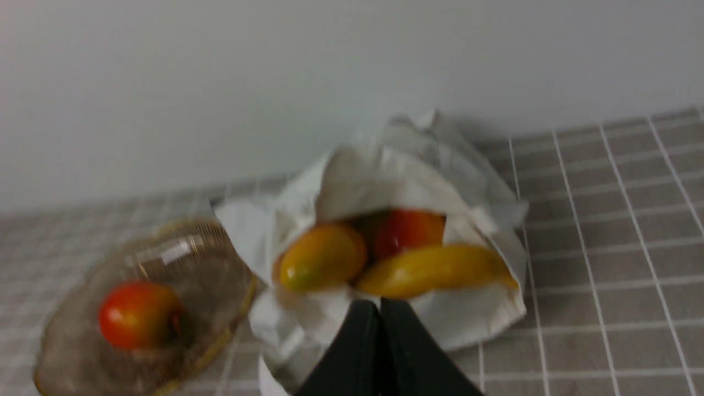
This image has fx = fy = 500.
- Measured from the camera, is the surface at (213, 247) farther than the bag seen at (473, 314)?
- yes
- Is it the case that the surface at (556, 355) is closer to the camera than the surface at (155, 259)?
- yes
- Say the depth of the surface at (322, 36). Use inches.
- 20.5 inches
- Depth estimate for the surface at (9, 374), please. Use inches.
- 23.5 inches
